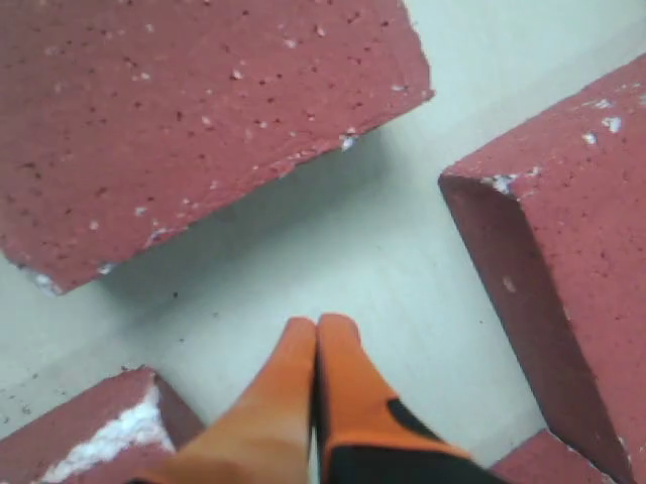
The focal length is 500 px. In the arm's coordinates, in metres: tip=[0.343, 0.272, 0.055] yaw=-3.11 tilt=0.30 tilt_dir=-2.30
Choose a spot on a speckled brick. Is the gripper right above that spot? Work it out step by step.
Speckled brick: at (148, 111)
Going straight down, the gripper lands at: (279, 280)
Gap right in the picture ≈ -0.039 m
Gap up in the picture ≈ 0.056 m
Picture right, in the arm's axes = (cos(yaw), sin(yaw)) = (cos(-3.11), sin(-3.11)) = (-1.000, -0.032)
Picture up, in the arm's axes = (-sin(yaw), cos(yaw)) = (0.032, -1.000)
Move = gap right × picture right + gap up × picture up = -0.039 × (-1.000, -0.032) + 0.056 × (0.032, -1.000) = (0.041, -0.055) m
Target = tip + move = (0.343, 0.272) + (0.041, -0.055) = (0.384, 0.217) m
Distance to move = √(0.041² + (-0.055)²) = 0.069 m
Lined up (within 0.02 m)? 0.069 ≥ 0.02, so no
